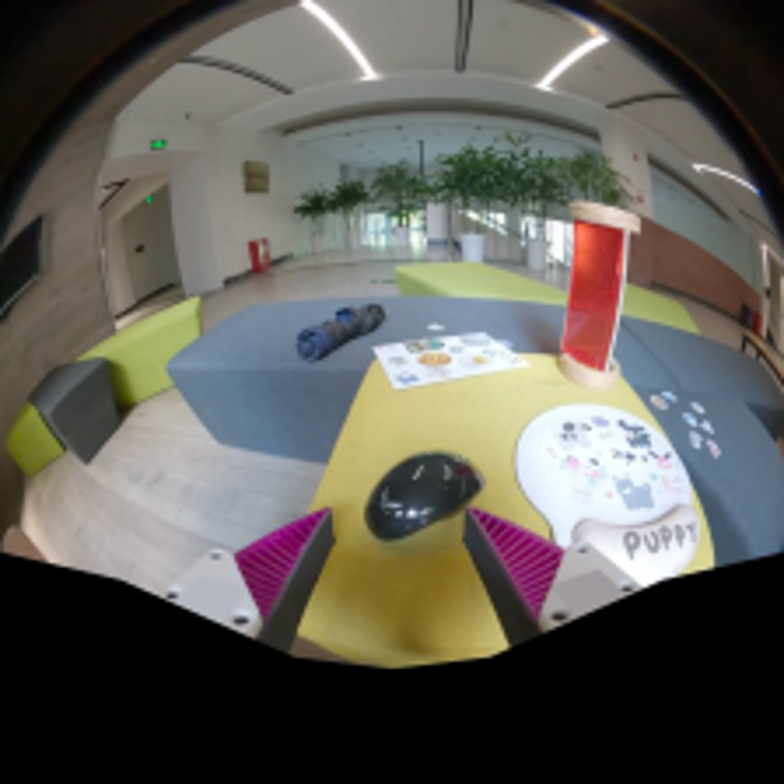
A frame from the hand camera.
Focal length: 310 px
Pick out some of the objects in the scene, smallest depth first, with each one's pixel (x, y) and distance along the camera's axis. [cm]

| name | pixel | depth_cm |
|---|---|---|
| black computer mouse | [421, 491] | 22.1 |
| green bench | [414, 278] | 121.3 |
| green potted plant | [589, 176] | 261.4 |
| green potted plant | [470, 180] | 299.1 |
| framed wall picture | [257, 173] | 403.0 |
| red fire extinguisher box | [257, 250] | 452.7 |
| green potted plant | [397, 190] | 502.6 |
| green potted plant | [348, 197] | 521.6 |
| green potted plant | [313, 204] | 535.5 |

